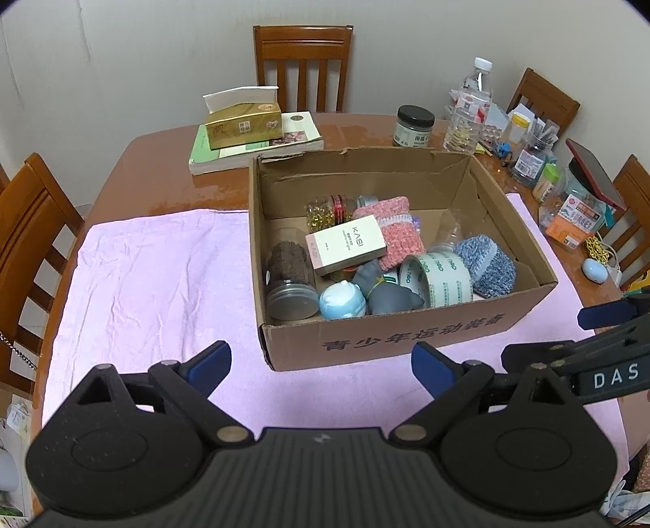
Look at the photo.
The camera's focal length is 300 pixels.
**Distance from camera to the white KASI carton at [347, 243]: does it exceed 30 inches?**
no

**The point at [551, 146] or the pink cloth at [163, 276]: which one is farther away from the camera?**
the point at [551, 146]

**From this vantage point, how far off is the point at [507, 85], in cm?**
approx. 110.2 centimetres

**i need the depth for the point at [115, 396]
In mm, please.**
approx. 65 millimetres

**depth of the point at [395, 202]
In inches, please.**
approx. 13.0 inches

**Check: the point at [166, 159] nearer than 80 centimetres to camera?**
yes

